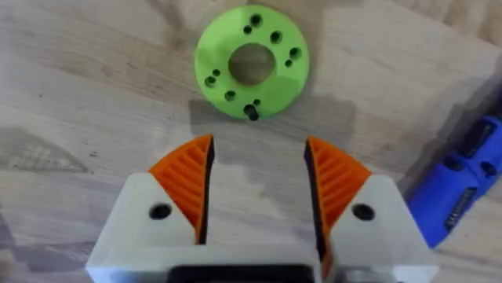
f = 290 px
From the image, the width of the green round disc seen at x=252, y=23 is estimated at 8.8 centimetres.
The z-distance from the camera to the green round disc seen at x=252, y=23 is 21.3 centimetres.
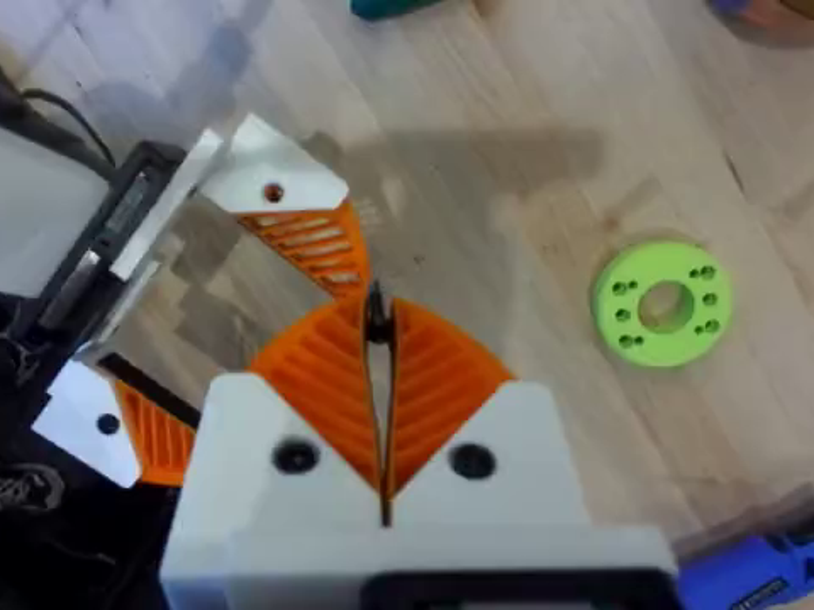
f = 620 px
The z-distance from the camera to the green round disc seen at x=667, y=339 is 42.5 centimetres.
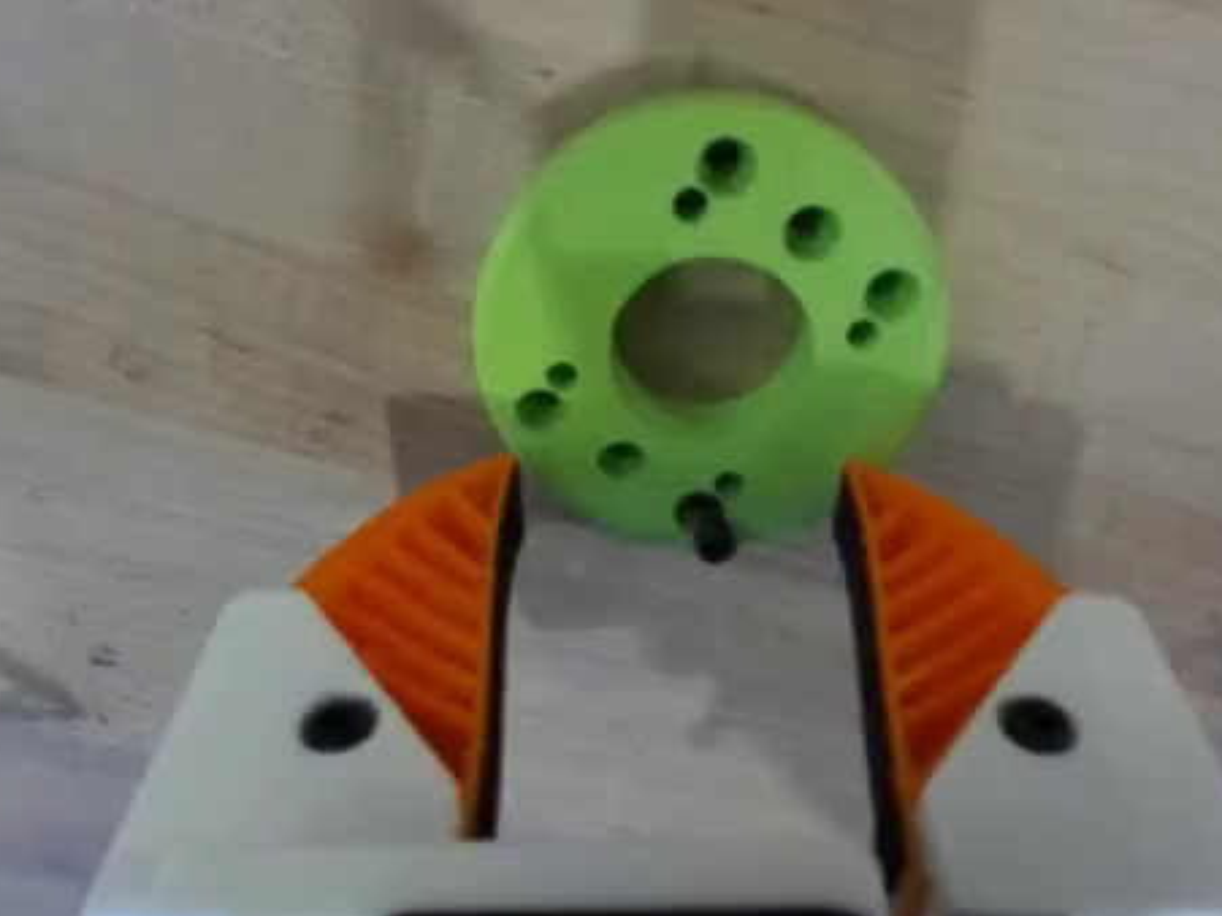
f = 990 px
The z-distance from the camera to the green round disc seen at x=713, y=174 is 17.5 centimetres.
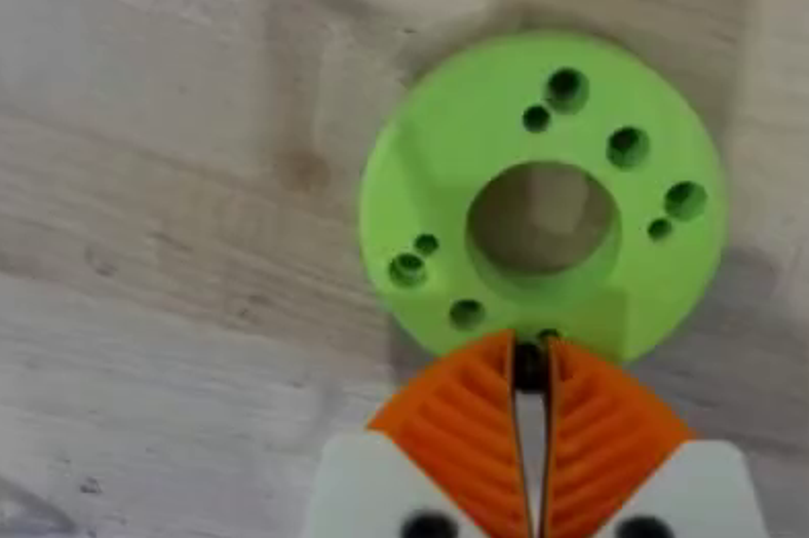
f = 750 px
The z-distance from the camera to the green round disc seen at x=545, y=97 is 18.3 centimetres.
